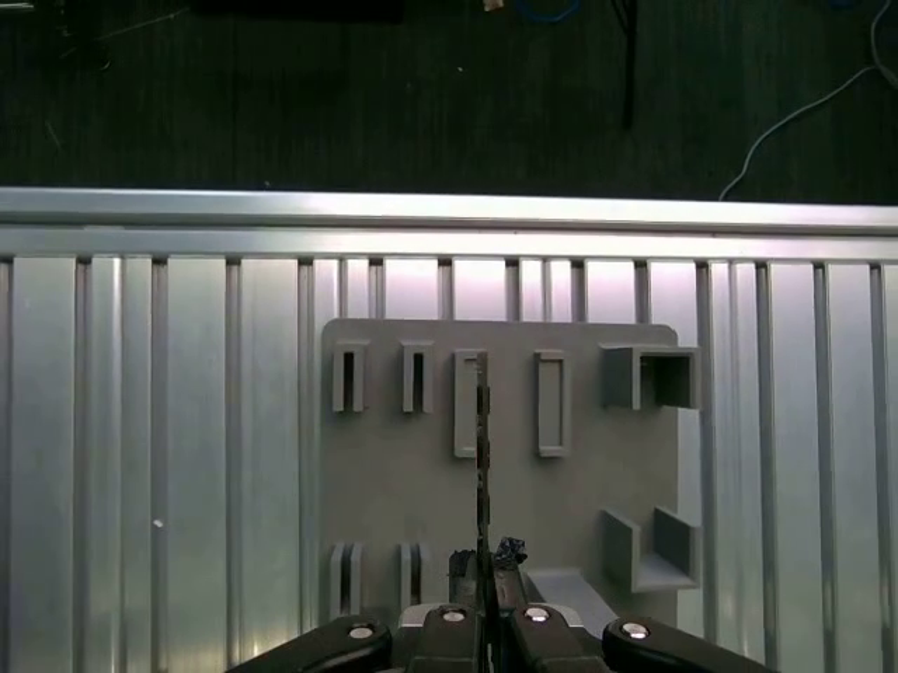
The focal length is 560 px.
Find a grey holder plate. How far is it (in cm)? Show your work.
Position in the image: (581, 421)
Edges: (323, 469), (677, 469)
Size in the image = 677 - 323 = 354 px
True size ≈ 20.4 cm
Depth = focal length · true size / size in the image = 560 · 20.4 / 354 = 32.3 cm
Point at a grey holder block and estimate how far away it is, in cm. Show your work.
Position in the image: (665, 567)
Edges: (602, 552), (697, 547)
Size in the image = √((697 - 602)² + (552 - 547)²) = 95 px
True size ≈ 5.0 cm
Depth = focal length · true size / size in the image = 560 · 5.0 / 95 = 29.5 cm
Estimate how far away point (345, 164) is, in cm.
112.4
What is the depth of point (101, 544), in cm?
29.7
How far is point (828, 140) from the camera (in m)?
1.28
